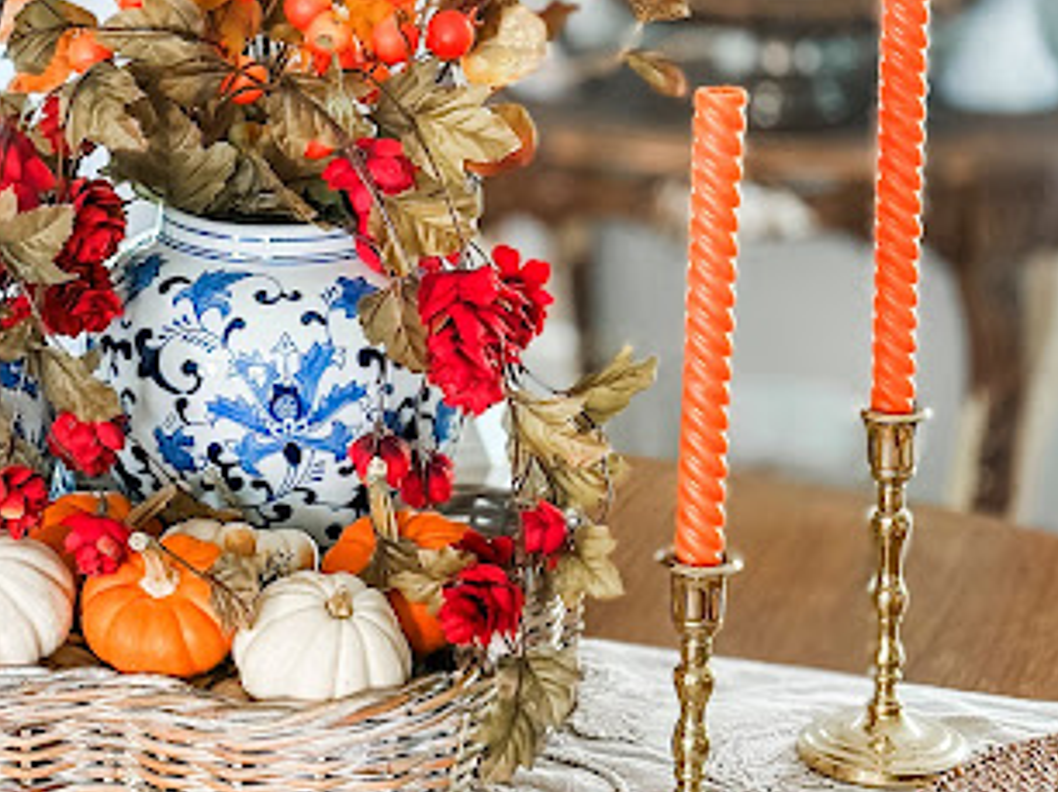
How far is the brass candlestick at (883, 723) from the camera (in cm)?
138.8
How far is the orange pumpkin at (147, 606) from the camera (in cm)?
120.6
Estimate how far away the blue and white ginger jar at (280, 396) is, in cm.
127.5
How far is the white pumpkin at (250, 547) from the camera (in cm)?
124.3
